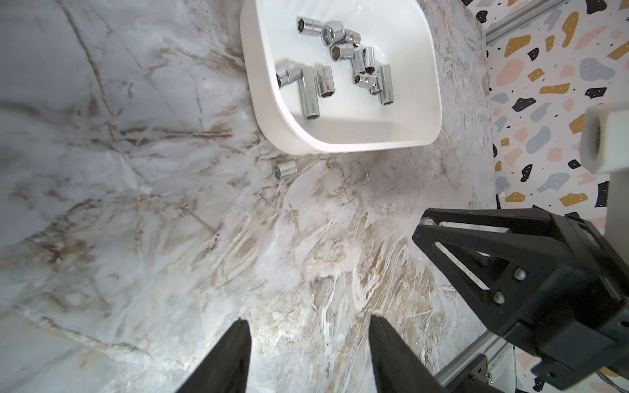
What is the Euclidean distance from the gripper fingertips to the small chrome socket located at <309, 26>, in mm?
I estimate 268 mm.
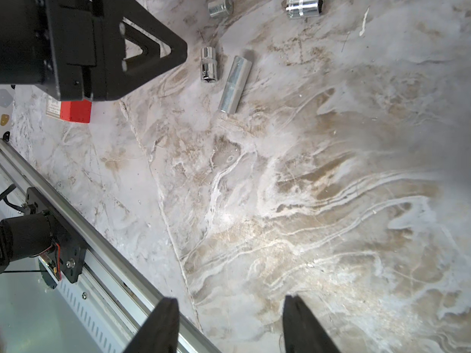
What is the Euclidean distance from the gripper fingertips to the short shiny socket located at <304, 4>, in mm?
I estimate 205 mm.
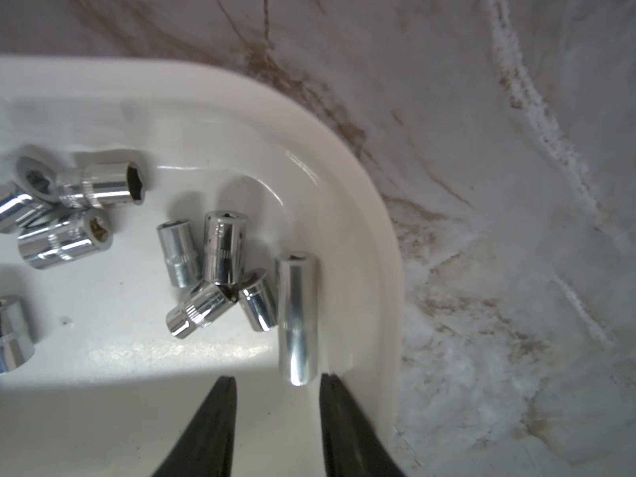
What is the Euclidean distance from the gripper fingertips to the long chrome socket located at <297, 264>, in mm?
I estimate 44 mm.
